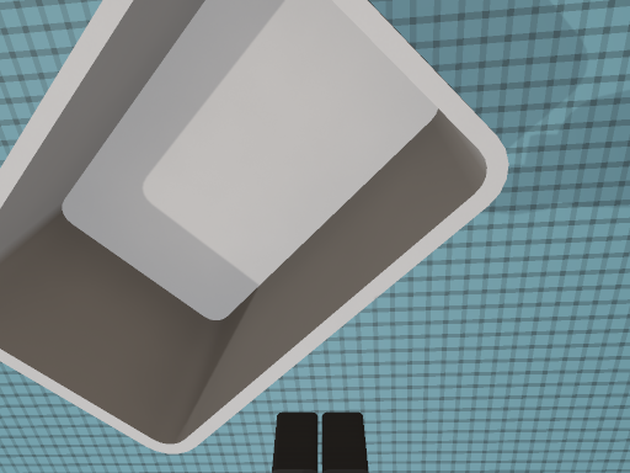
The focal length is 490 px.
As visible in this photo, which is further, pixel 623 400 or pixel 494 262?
pixel 623 400

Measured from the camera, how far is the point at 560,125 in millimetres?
215

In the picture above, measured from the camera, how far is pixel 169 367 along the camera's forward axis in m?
0.231

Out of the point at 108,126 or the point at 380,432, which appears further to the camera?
the point at 380,432

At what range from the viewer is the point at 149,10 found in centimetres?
14.1

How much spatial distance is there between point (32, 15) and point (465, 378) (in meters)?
0.284

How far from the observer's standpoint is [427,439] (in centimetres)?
31.3

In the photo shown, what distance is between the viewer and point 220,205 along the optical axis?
24.0 cm

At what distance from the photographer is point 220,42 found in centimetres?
20.4

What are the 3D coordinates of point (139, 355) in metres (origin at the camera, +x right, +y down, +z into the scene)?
(-0.080, 0.054, 0.224)

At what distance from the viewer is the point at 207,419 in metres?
0.194

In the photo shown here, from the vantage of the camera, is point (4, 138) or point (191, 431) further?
point (4, 138)

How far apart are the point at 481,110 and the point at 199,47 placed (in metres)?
0.124

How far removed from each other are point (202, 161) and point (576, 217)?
18.1cm

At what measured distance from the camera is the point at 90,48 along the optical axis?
5.09 inches

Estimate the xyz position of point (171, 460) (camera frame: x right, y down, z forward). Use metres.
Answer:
(-0.099, 0.154, 0.337)

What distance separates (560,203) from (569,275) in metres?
0.042
